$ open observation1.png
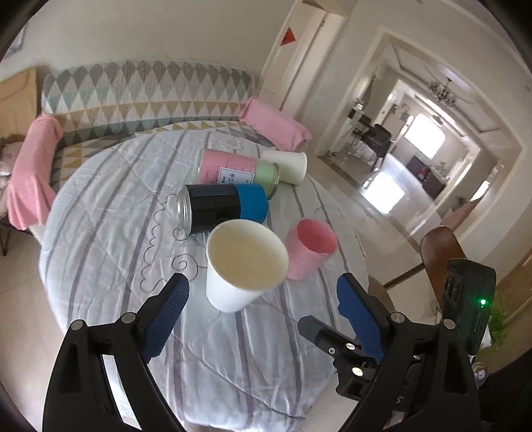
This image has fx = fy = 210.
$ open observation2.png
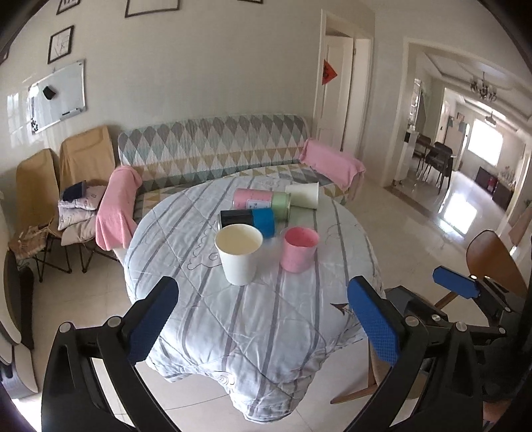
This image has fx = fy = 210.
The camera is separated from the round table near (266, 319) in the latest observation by 0.28m.
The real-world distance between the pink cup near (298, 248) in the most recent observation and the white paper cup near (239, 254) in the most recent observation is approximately 0.10m.
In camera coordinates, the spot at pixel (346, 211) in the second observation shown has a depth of 0.54m.
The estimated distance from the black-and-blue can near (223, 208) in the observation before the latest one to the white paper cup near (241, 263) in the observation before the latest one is 0.10m.
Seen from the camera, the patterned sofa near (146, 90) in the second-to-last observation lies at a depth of 0.90m.
